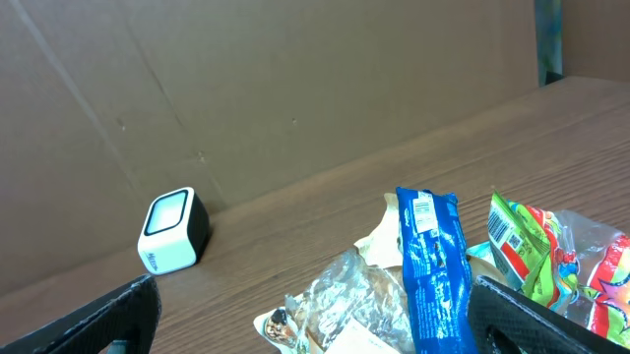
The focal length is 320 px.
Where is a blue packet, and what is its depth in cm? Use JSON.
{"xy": [436, 268], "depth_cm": 24.3}
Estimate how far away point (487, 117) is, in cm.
59.6
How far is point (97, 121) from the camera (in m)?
0.582
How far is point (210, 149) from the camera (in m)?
0.617
